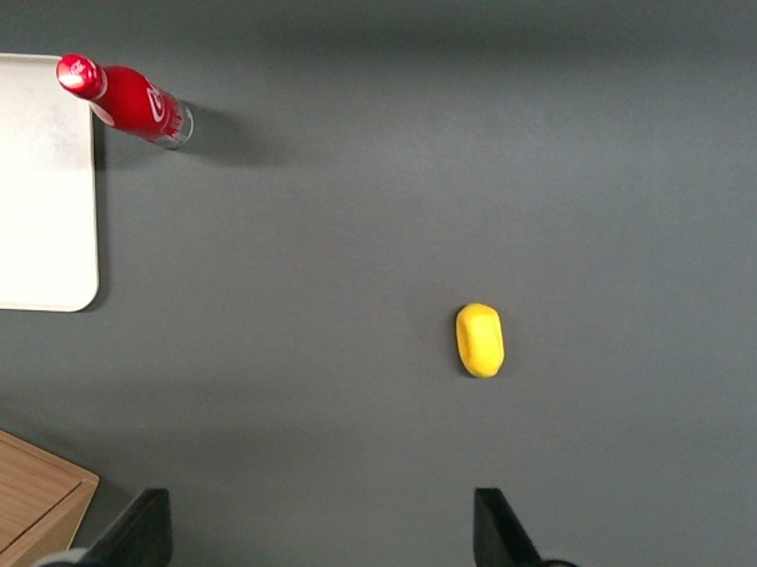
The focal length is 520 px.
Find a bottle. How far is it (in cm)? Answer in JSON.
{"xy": [126, 100], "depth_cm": 41.5}
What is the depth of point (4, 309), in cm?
58.0
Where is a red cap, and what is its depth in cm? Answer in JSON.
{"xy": [79, 74], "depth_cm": 36.8}
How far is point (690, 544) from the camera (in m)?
0.63
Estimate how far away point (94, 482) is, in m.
0.60
